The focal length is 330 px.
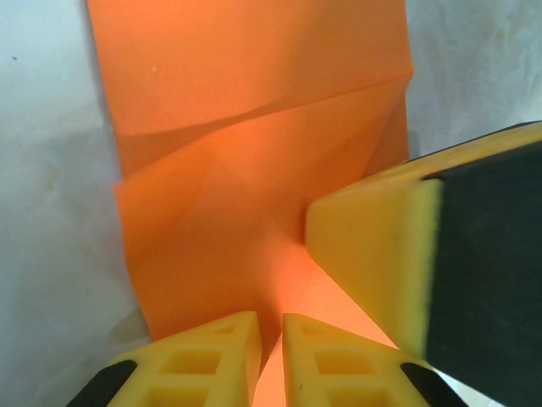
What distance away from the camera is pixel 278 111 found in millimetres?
91

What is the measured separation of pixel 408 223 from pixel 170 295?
0.057 m

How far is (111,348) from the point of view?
76 millimetres

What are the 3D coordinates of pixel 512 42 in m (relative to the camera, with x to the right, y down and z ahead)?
(0.105, -0.069, 0.140)

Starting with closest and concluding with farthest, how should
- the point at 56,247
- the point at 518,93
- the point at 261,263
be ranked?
the point at 56,247, the point at 261,263, the point at 518,93

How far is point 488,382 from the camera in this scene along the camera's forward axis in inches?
2.04

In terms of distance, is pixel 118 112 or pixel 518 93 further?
pixel 518 93

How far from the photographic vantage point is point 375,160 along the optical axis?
0.358 ft

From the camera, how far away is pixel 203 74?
0.080m

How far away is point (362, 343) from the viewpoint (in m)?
0.072

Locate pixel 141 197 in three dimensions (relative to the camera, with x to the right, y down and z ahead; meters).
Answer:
(-0.029, -0.002, 0.076)

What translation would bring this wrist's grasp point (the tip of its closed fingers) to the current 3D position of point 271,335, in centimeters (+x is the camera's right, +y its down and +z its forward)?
(0.1, 0.3, 0.3)

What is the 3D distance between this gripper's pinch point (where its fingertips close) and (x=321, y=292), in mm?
21

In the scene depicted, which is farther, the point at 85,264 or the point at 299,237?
the point at 299,237

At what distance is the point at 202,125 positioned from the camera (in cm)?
8.1

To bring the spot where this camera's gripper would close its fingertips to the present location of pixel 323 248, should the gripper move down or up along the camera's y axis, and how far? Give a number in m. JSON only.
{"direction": "up", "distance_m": 0.023}

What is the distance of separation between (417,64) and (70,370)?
0.441 ft

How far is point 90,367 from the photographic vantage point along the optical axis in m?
0.074

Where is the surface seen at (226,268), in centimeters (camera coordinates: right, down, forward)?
(-1.0, 1.6, 8.8)

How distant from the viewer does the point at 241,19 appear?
3.29 inches

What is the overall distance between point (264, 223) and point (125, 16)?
5.8 centimetres

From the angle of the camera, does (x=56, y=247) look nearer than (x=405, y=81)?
Yes

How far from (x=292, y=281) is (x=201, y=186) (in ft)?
0.128

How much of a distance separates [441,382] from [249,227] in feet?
0.177

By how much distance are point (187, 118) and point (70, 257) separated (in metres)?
0.040

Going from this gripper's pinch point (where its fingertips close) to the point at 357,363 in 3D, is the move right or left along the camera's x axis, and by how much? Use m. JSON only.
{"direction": "right", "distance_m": 0.019}

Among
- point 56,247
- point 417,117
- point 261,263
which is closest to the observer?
point 56,247
